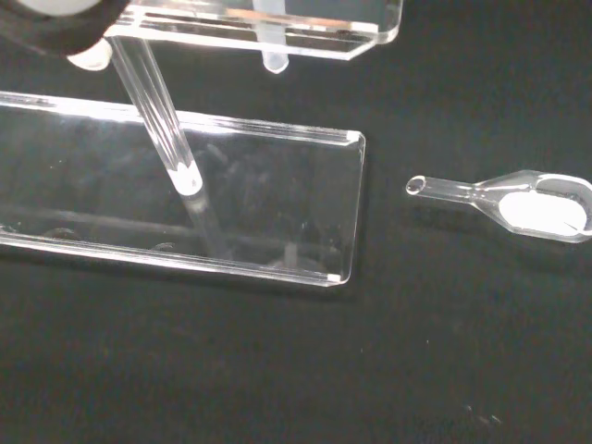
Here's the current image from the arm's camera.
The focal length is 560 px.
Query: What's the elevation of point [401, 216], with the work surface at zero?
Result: 0.0 cm
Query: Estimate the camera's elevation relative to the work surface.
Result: 29.9 cm
